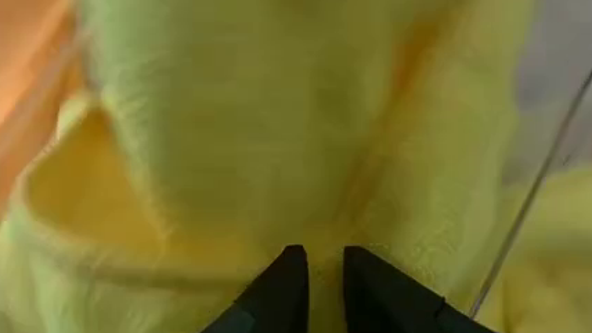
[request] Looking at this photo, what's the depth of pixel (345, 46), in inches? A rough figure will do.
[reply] Approximately 5 inches.
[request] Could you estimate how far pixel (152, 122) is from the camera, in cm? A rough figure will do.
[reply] Close to 12 centimetres.
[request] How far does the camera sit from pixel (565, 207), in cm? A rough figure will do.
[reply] Its depth is about 18 centimetres.
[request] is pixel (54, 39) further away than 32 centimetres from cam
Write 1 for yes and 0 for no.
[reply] 0
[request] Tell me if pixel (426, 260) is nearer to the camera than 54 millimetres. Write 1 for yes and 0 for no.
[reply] 0
